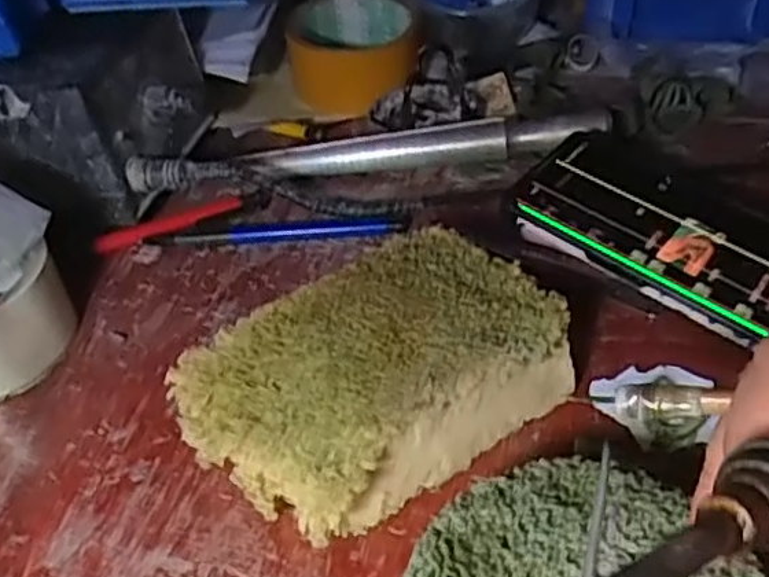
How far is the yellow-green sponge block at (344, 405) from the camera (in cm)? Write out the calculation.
Edge pixels: (201, 465), (515, 263)
Real size across the line of sight: about 14.6 cm
Size in the image = sqrt((515 - 201)^2 + (465 - 263)^2) = 373 px
Focal length: about 820 px
Distance from the camera = focal length * real size / size in the image = 820 * 14.6 / 373 = 32.1 cm
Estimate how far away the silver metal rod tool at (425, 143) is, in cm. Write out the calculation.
Edge pixels: (249, 165), (611, 127)
Real size across the line of sight: about 20.5 cm
Size in the image = sqrt((611 - 249)^2 + (165 - 127)^2) = 364 px
Distance from the camera = focal length * real size / size in the image = 820 * 20.5 / 364 = 46.2 cm
